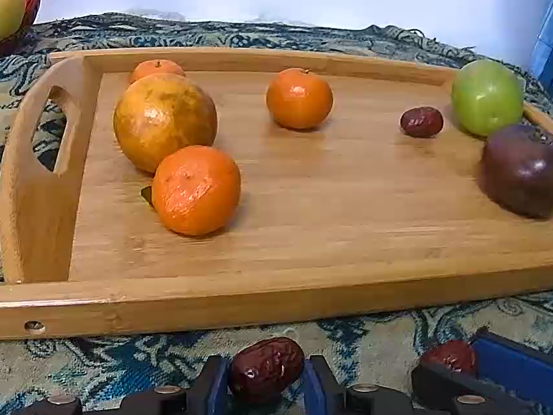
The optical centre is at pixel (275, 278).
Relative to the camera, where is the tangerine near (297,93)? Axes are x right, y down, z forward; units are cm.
(1.7, -9.6, 28.5)
